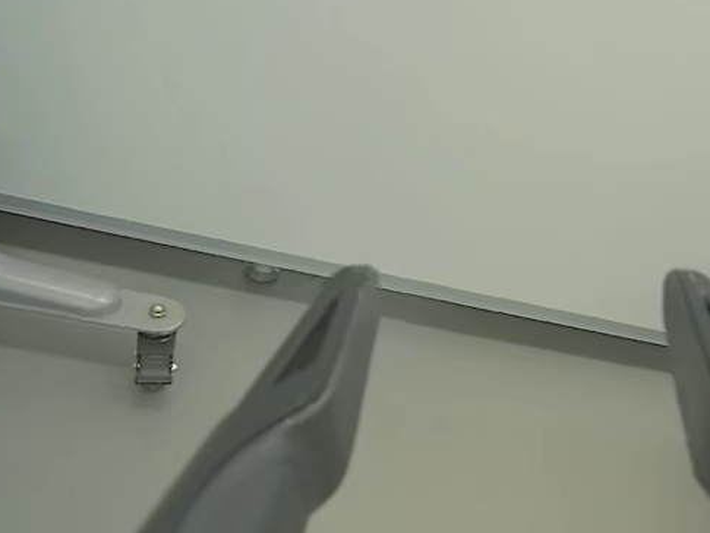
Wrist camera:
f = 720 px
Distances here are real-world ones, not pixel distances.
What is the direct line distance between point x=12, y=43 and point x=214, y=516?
709 mm.
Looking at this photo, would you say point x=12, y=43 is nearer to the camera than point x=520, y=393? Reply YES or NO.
YES.
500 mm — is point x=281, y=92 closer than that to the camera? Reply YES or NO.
NO.
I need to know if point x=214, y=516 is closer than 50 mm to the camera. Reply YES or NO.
NO.
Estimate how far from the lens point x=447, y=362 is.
822 mm.
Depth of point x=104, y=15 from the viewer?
659 mm.
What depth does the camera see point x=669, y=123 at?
665 mm.
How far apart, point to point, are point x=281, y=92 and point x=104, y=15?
160 mm.
